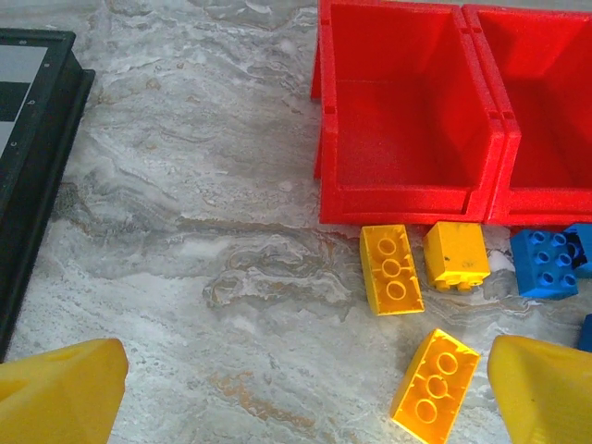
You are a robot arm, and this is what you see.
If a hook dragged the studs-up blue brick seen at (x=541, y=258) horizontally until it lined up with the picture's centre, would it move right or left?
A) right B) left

B)

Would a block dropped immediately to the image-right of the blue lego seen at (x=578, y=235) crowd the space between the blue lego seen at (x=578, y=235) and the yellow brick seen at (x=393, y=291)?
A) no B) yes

A)

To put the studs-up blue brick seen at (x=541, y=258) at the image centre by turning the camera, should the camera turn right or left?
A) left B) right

B)

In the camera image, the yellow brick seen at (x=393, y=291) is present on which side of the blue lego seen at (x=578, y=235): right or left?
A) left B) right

A)

